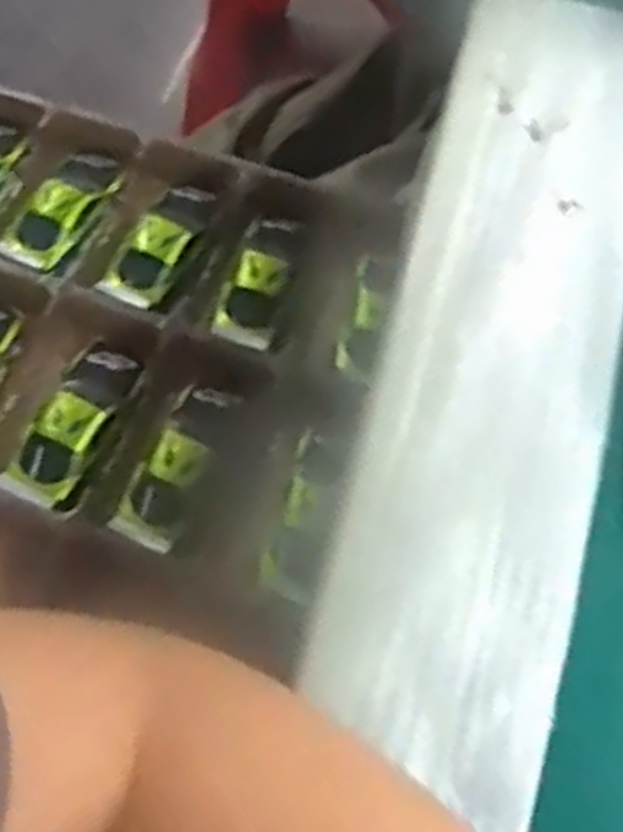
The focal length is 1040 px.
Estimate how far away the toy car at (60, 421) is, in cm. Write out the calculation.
Edge pixels: (111, 351), (30, 501)
Physical size ≈ 10.9 cm
Size in the image = √((111 − 30)² + (501 − 351)²) = 170 px
Depth = focal length × physical size / size in the image = 1040 × 10.9 / 170 = 66.7 cm
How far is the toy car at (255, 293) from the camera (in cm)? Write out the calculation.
Edge pixels: (267, 252), (237, 343)
Physical size ≈ 6.6 cm
Size in the image = √((267 − 237)² + (343 − 252)²) = 96 px
Depth = focal length × physical size / size in the image = 1040 × 6.6 / 96 = 71.5 cm
